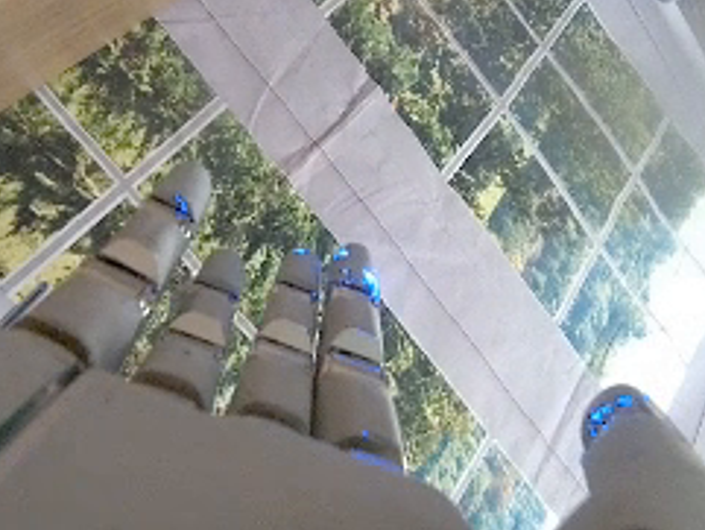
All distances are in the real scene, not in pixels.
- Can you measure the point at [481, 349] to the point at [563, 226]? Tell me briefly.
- Somewhere around 0.199 meters.
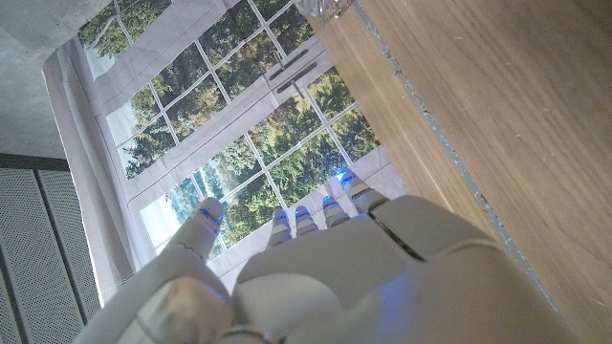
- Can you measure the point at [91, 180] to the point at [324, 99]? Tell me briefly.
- Somewhere around 0.766 meters.
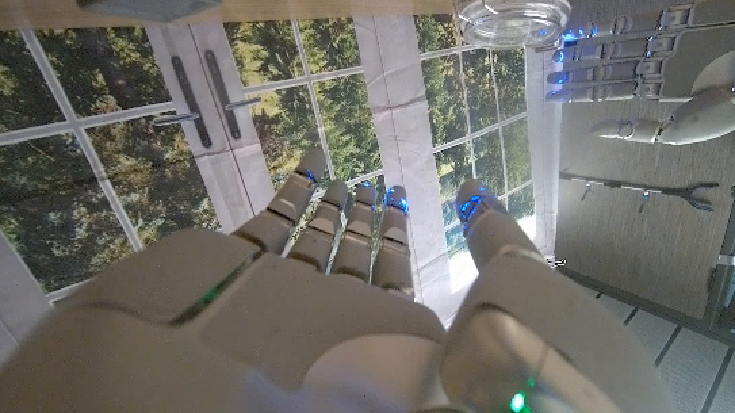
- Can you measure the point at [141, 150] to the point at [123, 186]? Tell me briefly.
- Somewhere around 0.054 meters.
